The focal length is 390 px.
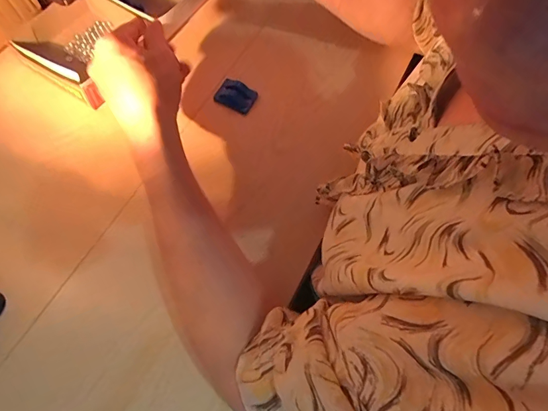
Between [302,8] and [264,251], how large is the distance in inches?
14.14

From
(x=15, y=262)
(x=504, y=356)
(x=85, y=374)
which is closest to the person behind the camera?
(x=504, y=356)

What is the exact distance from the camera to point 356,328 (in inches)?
7.29

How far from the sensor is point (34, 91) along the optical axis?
1.437 feet

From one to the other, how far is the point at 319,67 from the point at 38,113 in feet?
1.115

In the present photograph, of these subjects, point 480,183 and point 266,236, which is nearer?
point 480,183

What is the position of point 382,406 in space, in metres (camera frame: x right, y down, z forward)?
(0.044, 0.082, 0.158)

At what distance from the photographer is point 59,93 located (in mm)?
438

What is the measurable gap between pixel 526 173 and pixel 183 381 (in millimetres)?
304

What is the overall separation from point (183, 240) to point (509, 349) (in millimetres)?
218

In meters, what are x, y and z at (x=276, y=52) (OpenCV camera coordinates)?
(0.004, -0.202, 0.512)

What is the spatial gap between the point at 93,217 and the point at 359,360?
0.310 metres

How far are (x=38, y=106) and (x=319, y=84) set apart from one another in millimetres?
332

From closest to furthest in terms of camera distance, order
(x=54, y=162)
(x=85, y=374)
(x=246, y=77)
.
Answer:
(x=85, y=374) → (x=54, y=162) → (x=246, y=77)

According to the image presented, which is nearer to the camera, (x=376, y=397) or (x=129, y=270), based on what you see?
(x=376, y=397)

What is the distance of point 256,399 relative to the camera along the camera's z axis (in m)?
0.245

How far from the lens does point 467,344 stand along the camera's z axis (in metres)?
0.140

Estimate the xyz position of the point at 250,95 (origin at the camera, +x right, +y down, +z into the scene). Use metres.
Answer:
(-0.028, -0.134, 0.471)

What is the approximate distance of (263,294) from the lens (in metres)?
0.298

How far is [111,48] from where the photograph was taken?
323 millimetres

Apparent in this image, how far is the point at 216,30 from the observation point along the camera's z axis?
0.511 m

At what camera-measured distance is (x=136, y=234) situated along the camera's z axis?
38.6 centimetres

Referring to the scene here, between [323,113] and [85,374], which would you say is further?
[323,113]
